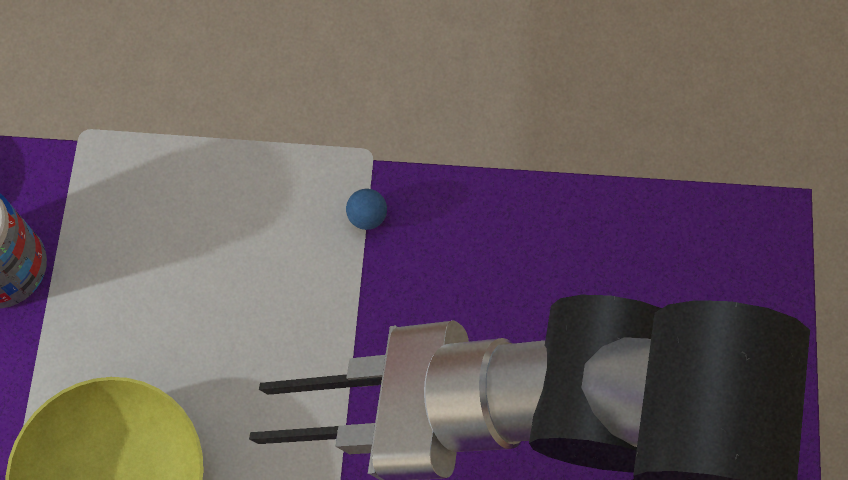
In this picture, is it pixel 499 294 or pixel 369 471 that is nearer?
pixel 369 471

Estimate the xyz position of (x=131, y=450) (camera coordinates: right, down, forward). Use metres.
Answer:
(-0.269, 0.193, 1.162)

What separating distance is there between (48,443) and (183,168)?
0.298 metres

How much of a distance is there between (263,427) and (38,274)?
26.2 centimetres

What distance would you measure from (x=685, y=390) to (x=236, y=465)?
601 millimetres

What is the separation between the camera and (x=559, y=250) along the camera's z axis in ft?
4.036

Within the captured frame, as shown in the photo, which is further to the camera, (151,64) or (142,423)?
(151,64)

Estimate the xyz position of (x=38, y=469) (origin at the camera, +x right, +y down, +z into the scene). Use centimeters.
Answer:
(-34.7, 20.7, 113.8)

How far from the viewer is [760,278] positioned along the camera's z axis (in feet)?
3.999

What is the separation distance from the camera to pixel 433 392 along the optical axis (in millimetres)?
841

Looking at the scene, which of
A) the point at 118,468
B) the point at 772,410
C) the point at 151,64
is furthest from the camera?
the point at 151,64

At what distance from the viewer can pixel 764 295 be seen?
1213 millimetres

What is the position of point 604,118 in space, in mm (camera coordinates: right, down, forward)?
(321, -216, 2250)

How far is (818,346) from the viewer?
2104 mm

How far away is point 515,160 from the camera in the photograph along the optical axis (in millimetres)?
2223

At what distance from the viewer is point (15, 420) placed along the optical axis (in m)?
1.177

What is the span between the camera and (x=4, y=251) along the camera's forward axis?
1.123 m

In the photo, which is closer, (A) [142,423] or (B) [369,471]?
(B) [369,471]

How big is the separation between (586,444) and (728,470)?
146 millimetres

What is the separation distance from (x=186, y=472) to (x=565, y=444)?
18.58 inches

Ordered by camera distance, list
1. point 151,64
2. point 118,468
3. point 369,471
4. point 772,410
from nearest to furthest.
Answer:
point 772,410, point 369,471, point 118,468, point 151,64

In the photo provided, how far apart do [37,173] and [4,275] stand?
5.95 inches

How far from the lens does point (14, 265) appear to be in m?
1.150
